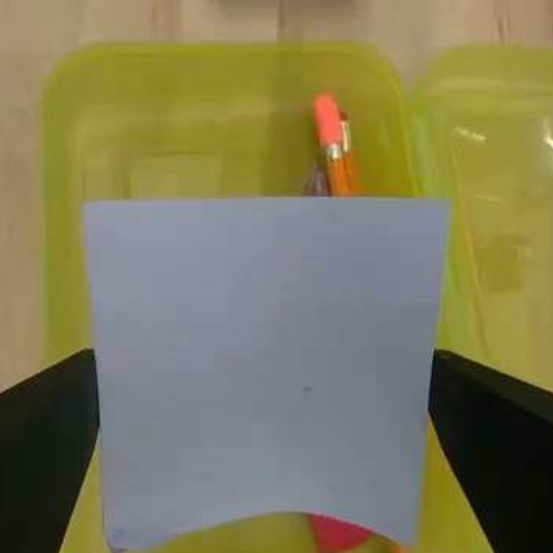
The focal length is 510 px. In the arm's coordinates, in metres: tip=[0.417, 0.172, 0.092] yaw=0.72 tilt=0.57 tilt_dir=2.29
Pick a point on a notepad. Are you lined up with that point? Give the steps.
Notepad: at (264, 365)
Where the gripper would land: (271, 368)
Gap right in the image ≈ -0.002 m
Gap up in the image ≈ 0.001 m
Image right, in the arm's axes = (cos(yaw), sin(yaw)) = (cos(0.72), sin(0.72)) = (0.752, 0.659)
Image up, in the arm's axes = (-sin(yaw), cos(yaw)) = (-0.659, 0.752)
Move = gap right * image right + gap up * image up = -0.002 * (0.752, 0.659) + 0.001 * (-0.659, 0.752) = (-0.002, -0.001) m
Target = tip + move = (0.417, 0.172) + (-0.002, -0.001) = (0.415, 0.171) m
Distance to move = sqrt((-0.002)^2 + (-0.001)^2) = 0.002 m
Lined up (within 0.02 m)? 0.002 < 0.02, so yes
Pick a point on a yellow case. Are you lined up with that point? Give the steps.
Yellow case: at (79, 140)
Where the gripper would land: (271, 368)
Gap right in the image ≈ -0.076 m
Gap up in the image ≈ 0.105 m
Image right, in the arm's axes = (cos(yaw), sin(yaw)) = (cos(0.72), sin(0.72)) = (0.752, 0.659)
Image up, in the arm's axes = (-sin(yaw), cos(yaw)) = (-0.659, 0.752)
Move = gap right * image right + gap up * image up = -0.076 * (0.752, 0.659) + 0.105 * (-0.659, 0.752) = (-0.126, 0.029) m
Target = tip + move = (0.417, 0.172) + (-0.126, 0.029) = (0.291, 0.201) m
Distance to move = sqrt((-0.126)^2 + 0.029^2) = 0.129 m
Lined up (within 0.02 m)? 0.129 >= 0.02, so no
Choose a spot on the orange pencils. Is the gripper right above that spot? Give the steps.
Orange pencils: at (333, 148)
Where the gripper would land: (271, 368)
Gap right in the image ≈ 0.036 m
Gap up in the image ≈ 0.099 m
Image right, in the arm's axes = (cos(yaw), sin(yaw)) = (cos(0.72), sin(0.72)) = (0.752, 0.659)
Image up, in the arm's axes = (-sin(yaw), cos(yaw)) = (-0.659, 0.752)
Move = gap right * image right + gap up * image up = 0.036 * (0.752, 0.659) + 0.099 * (-0.659, 0.752) = (-0.038, 0.098) m
Target = tip + move = (0.417, 0.172) + (-0.038, 0.098) = (0.379, 0.270) m
Distance to move = sqrt((-0.038)^2 + 0.098^2) = 0.105 m
Lined up (within 0.02 m)? 0.105 >= 0.02, so no
